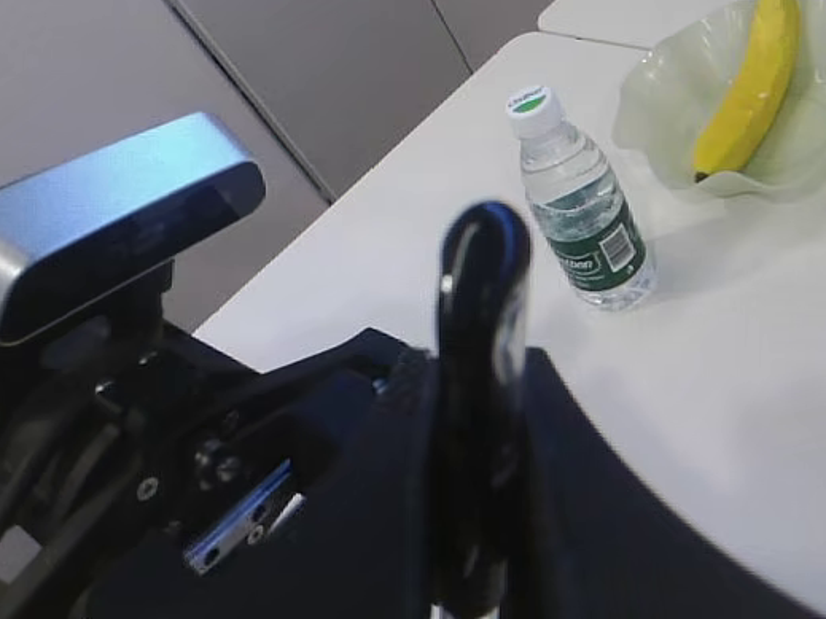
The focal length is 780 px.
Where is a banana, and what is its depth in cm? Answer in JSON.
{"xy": [751, 102], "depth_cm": 60.1}
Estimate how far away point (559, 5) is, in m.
0.930
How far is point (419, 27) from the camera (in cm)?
148.4
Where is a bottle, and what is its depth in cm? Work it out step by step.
Location: (575, 196)
Edge pixels: (535, 218), (615, 180)
Size in pixels = sqrt((615 - 535)^2 + (218 - 180)^2) = 89 px
True size: about 5.8 cm
Depth = focal length * true size / size in pixels = 780 * 5.8 / 89 = 50.8 cm
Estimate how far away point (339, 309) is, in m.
0.706
